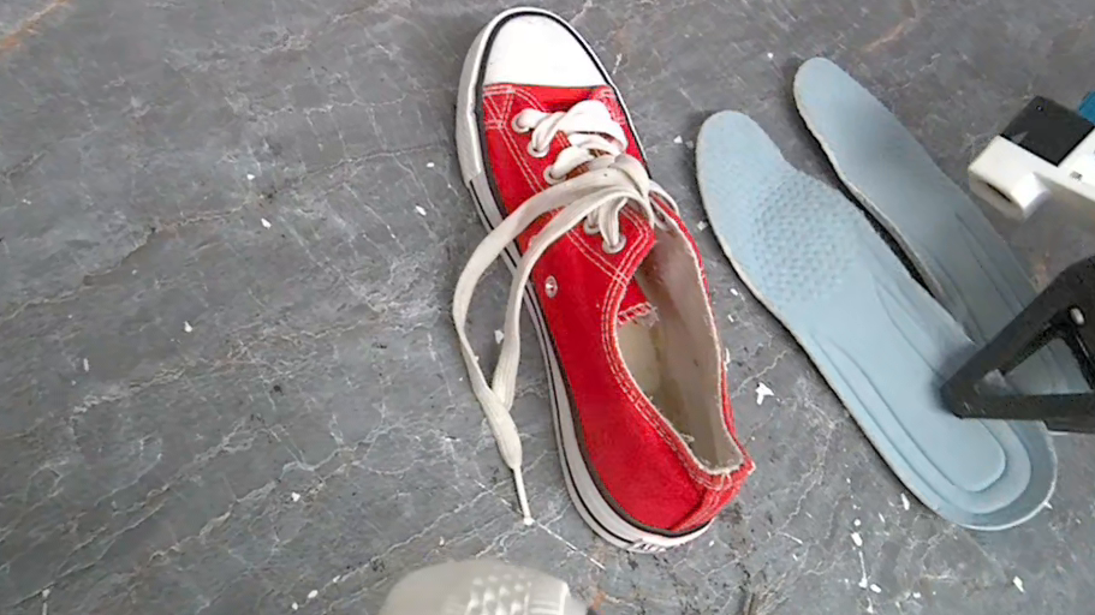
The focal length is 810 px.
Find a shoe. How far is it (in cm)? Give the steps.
Pixel: (587, 224)
Endpoints: (507, 11), (642, 549)
Apparent size = √((642 − 507)² + (549 − 11)²) = 555 px
Actual size ≈ 24.0 cm
Depth = focal length × actual size / apparent size = 810 × 24.0 / 555 = 35.0 cm
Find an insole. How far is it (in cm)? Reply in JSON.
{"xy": [811, 258], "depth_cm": 42.8}
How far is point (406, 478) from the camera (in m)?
0.322
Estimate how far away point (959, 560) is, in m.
0.374
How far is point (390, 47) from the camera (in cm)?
42.6
